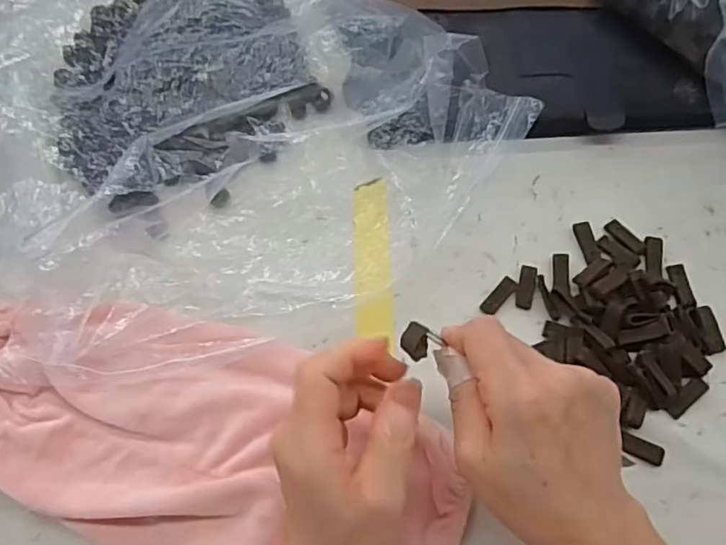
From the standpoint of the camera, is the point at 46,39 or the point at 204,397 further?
the point at 46,39

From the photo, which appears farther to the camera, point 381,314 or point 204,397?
point 381,314

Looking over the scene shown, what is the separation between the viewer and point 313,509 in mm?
245

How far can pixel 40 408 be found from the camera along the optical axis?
0.329 metres

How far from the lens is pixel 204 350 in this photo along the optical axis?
0.345 m

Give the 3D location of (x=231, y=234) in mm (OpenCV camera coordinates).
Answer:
(-91, -26, 400)

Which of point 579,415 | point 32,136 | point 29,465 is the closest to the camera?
point 579,415

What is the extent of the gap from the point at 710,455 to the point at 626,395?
0.055 meters

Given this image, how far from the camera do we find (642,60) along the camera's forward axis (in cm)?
43.0

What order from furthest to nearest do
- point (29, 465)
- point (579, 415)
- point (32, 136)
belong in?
point (32, 136) → point (29, 465) → point (579, 415)

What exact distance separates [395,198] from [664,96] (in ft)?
0.683

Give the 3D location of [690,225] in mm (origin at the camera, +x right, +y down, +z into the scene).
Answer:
(223, -32, 393)

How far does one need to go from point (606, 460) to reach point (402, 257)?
0.184 m

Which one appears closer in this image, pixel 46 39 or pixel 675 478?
pixel 675 478

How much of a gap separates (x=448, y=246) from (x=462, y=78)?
0.383 feet

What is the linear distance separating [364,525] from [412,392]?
0.059m

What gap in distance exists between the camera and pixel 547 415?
0.778ft

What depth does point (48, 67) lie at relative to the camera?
1.339 ft

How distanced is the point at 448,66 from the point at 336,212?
0.127m

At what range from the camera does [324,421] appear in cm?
24.7

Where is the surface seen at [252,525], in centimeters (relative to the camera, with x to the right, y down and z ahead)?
(-5.9, 13.5, 30.7)

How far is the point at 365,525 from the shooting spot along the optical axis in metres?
0.245

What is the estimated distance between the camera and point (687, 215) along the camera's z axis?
1.300 ft
